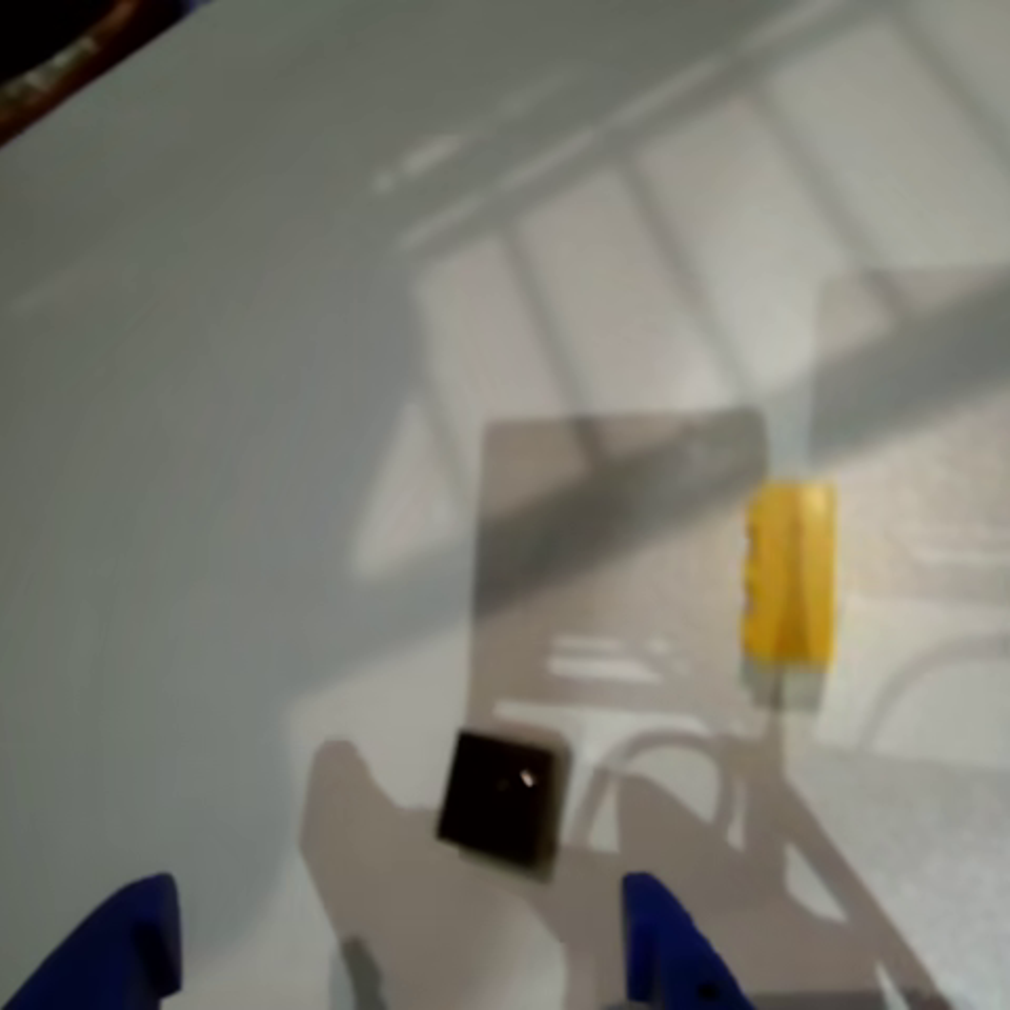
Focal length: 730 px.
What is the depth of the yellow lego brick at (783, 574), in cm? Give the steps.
Physical span ≈ 1.2 cm
Opposite edges: (745, 574), (834, 574)
Apparent span = 834 − 745 = 89 px
Distance = focal length × physical span ÷ apparent span = 730 × 1.2 ÷ 89 = 9.8 cm
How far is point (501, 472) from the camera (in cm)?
13.3
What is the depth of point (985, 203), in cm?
11.5
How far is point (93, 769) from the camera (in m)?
0.15
